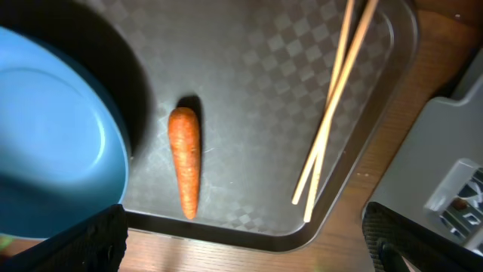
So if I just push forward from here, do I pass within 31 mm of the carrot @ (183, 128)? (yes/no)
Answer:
No
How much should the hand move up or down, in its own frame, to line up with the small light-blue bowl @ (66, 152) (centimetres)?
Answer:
4.9 cm down
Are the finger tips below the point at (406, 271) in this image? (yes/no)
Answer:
No
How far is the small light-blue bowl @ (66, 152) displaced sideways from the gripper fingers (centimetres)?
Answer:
18.0 cm to the left
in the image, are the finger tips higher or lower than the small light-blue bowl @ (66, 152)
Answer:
Lower
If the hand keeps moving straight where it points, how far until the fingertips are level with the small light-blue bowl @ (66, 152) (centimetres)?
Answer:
14.8 cm
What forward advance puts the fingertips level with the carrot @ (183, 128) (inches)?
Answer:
5.1 in
